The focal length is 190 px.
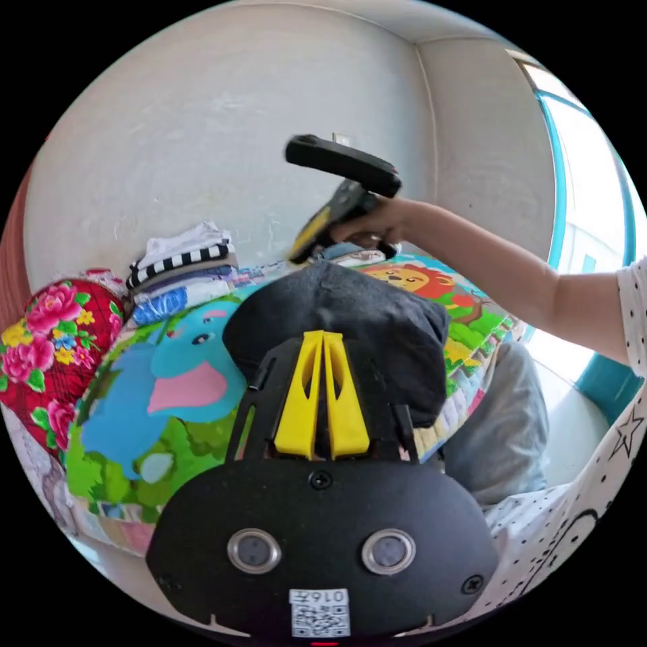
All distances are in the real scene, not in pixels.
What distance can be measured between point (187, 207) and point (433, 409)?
3.796 feet

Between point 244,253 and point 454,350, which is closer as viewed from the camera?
point 454,350

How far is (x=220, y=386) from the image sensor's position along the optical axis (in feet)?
0.977

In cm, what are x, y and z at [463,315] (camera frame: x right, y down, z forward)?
(35.4, -3.6, 41.1)

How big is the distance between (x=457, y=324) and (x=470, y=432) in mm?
259

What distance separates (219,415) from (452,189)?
213.5 cm

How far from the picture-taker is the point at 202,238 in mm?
623

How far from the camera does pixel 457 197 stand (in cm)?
120.0

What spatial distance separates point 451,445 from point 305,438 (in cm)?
50.7

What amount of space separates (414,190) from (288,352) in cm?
182.3

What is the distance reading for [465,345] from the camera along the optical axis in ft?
1.072

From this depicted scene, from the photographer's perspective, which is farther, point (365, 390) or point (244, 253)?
point (244, 253)

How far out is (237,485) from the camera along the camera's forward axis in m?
0.041

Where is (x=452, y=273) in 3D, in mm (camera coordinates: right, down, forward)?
(533, -234, 671)

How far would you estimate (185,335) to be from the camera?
0.449 meters

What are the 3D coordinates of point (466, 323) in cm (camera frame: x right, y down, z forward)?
(34.1, -1.6, 38.4)

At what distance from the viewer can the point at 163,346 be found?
1.349 ft

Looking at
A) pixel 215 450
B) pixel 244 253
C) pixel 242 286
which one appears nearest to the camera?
pixel 215 450

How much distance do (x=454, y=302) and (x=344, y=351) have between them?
52.5 centimetres

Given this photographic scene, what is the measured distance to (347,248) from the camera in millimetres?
822

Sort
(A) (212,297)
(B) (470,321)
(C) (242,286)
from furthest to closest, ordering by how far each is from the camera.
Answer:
(C) (242,286) > (A) (212,297) > (B) (470,321)

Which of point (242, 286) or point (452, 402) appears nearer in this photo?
point (452, 402)

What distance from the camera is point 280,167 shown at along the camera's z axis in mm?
773
